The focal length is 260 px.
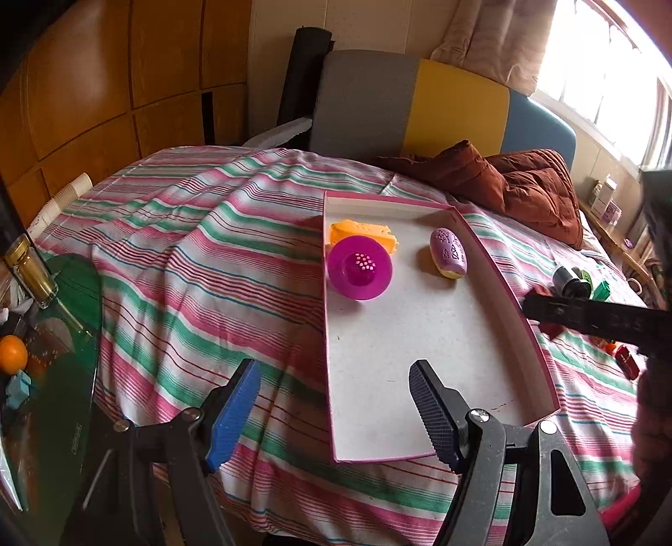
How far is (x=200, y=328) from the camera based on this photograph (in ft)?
0.657

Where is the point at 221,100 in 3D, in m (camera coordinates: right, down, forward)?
(-0.531, -0.917, 0.882)

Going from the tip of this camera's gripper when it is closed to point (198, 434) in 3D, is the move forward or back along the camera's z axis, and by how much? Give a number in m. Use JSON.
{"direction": "back", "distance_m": 0.066}

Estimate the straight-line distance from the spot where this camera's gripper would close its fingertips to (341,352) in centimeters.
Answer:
6.6

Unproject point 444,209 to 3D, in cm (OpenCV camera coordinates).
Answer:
(15.7, -11.9, 33.0)

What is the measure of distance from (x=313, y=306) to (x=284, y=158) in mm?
383

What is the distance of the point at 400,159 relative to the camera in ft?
1.491

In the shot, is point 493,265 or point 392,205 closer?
point 493,265

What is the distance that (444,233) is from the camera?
0.274 meters

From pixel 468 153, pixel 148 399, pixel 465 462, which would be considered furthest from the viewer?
pixel 468 153

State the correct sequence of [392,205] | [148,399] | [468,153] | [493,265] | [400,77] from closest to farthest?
[148,399] < [493,265] < [392,205] < [468,153] < [400,77]

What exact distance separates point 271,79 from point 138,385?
146.1 cm

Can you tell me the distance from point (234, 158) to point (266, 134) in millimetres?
294

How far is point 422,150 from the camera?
83.7cm

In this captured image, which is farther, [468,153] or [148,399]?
[468,153]

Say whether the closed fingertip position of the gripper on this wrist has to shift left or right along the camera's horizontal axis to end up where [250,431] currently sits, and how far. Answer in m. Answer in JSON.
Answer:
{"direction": "left", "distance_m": 0.055}

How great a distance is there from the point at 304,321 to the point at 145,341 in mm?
144

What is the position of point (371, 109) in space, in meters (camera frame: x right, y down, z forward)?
(0.142, -0.703, 0.798)

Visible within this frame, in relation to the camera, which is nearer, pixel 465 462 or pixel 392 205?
pixel 465 462

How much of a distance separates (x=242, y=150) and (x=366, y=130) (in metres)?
0.561

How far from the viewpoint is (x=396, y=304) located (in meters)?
0.232

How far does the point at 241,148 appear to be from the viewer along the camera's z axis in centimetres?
54.1

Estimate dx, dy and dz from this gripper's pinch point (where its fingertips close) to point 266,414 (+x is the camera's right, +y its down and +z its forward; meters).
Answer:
(-0.045, 0.047, 0.026)

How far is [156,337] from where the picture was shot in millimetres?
183

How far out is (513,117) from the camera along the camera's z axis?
0.633m

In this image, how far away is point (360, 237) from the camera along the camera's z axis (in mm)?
209

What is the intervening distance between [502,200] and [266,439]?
519 mm
